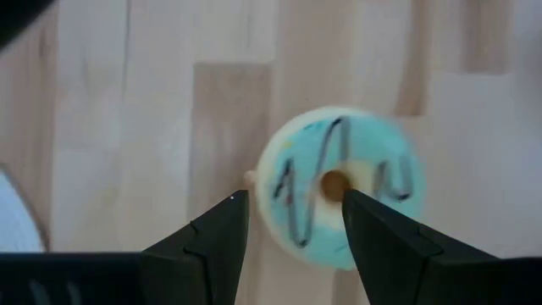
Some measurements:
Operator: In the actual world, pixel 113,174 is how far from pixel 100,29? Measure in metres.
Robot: ~0.086m
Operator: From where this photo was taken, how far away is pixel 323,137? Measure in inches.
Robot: ~5.1in
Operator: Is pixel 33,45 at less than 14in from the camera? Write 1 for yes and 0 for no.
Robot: 1
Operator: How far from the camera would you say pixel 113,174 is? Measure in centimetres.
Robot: ~16.5cm
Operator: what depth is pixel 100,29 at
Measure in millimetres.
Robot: ~160mm
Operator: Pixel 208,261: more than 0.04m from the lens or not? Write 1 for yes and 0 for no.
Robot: 1
